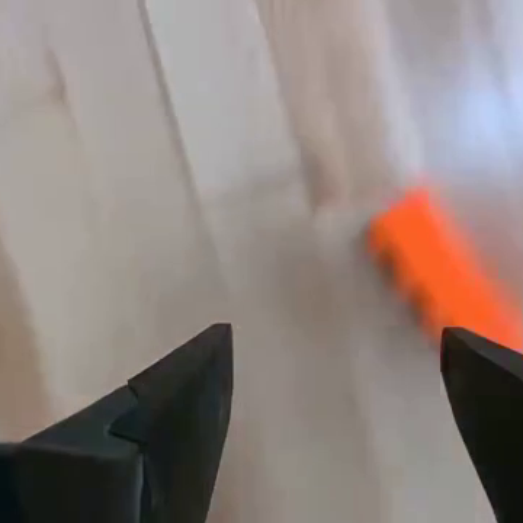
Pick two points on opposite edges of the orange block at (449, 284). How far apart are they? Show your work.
Actual size ≈ 3.3 cm
Edge pixels: (412, 313), (486, 258)
Size in pixels = sqrt((486 - 412)^2 + (313 - 258)^2) = 92 px
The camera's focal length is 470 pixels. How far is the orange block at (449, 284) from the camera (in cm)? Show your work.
Depth = focal length * actual size / size in pixels = 470 * 3.3 / 92 = 16.9 cm
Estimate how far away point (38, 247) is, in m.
0.20
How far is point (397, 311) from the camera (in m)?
0.18
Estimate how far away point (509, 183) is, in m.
0.17
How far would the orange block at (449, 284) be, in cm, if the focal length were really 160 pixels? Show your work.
Depth = focal length * actual size / size in pixels = 160 * 3.3 / 92 = 5.7 cm
